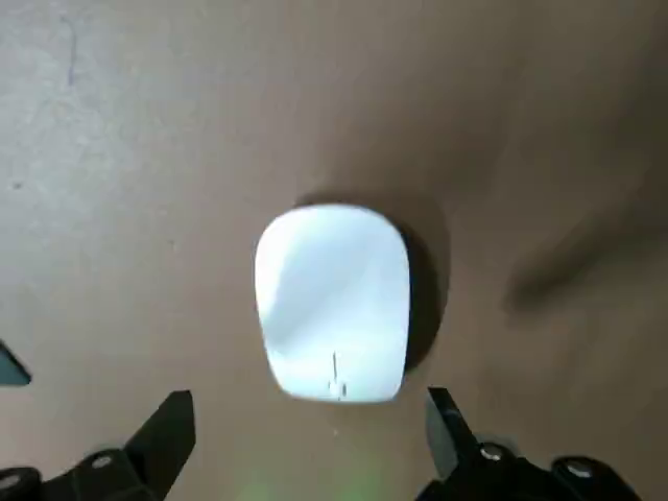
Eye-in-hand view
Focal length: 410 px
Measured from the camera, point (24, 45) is 12.2 cm away.
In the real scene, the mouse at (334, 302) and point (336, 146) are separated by 5.8 cm, point to point.
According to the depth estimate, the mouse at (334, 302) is 15.4 cm from the camera.
